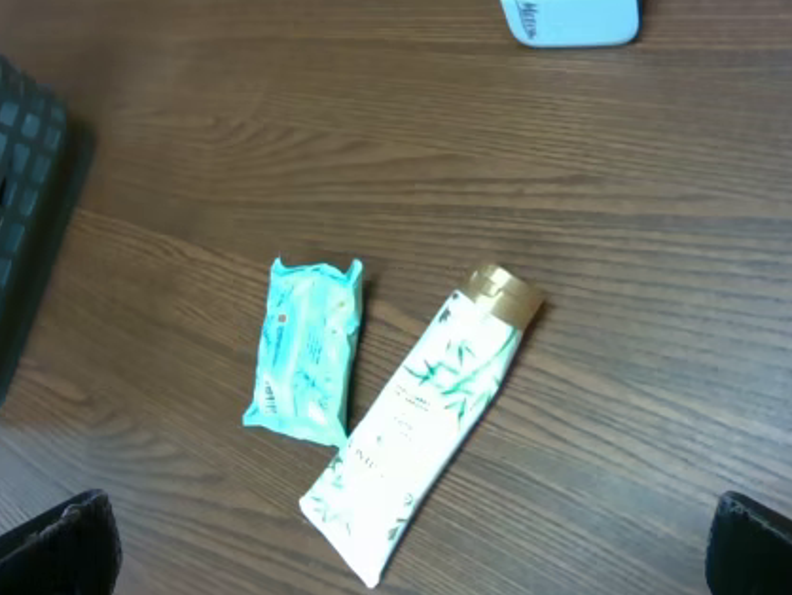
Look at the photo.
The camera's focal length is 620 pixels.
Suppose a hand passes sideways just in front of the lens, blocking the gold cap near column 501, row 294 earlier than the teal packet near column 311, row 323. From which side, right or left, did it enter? right
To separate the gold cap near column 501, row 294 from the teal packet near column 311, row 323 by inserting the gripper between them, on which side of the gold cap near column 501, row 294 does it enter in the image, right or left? left
